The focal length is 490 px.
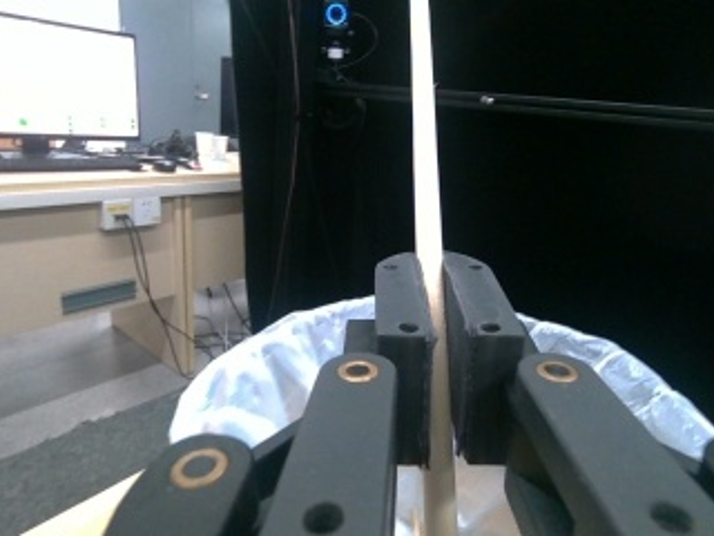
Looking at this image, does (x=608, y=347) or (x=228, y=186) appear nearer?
(x=608, y=347)

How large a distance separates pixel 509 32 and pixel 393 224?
60.1 centimetres

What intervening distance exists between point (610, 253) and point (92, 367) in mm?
1770

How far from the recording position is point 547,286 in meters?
1.16

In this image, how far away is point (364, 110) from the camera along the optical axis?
1.46 meters

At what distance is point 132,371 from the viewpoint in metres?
1.81

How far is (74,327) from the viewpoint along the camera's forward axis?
6.895 feet

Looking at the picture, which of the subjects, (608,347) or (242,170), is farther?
(242,170)

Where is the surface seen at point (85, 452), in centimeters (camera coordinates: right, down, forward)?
(-75.9, 51.7, 138.9)

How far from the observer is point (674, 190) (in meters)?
0.94

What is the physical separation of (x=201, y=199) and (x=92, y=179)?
1.093 ft

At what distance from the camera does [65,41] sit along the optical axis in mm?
1549

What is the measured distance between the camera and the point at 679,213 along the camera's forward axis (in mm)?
942

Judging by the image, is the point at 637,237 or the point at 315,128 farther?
the point at 315,128

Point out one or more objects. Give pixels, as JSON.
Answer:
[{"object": "stick", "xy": [425, 135]}]

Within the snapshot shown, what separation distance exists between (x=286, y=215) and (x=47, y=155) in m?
0.84

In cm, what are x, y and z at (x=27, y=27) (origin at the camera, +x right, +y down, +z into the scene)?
(-97.3, -71.1, 147.3)

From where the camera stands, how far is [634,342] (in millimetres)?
1043
